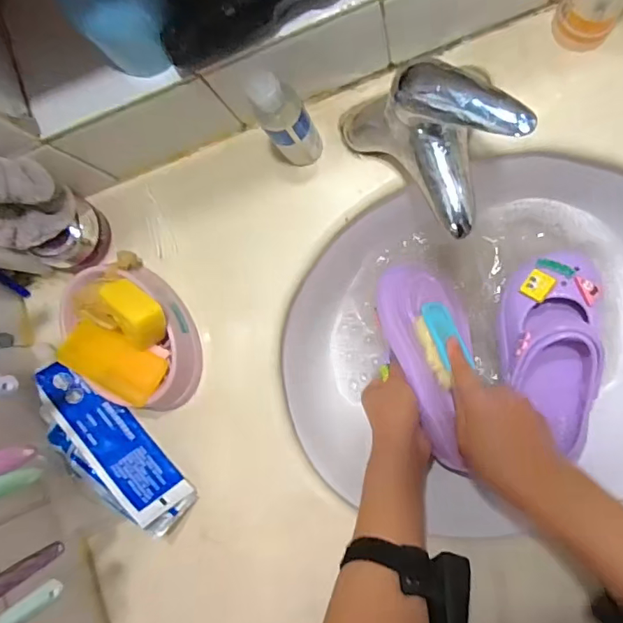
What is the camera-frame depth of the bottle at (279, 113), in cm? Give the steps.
Opposite edges: (254, 73), (314, 162)
True size across the view ≈ 9.0 cm
Apparent size = √((314 − 254)² + (162 − 73)²) = 107 px
Focal length ≈ 490 px
Depth = focal length × true size ÷ apparent size = 490 × 9.0 ÷ 107 = 41.2 cm
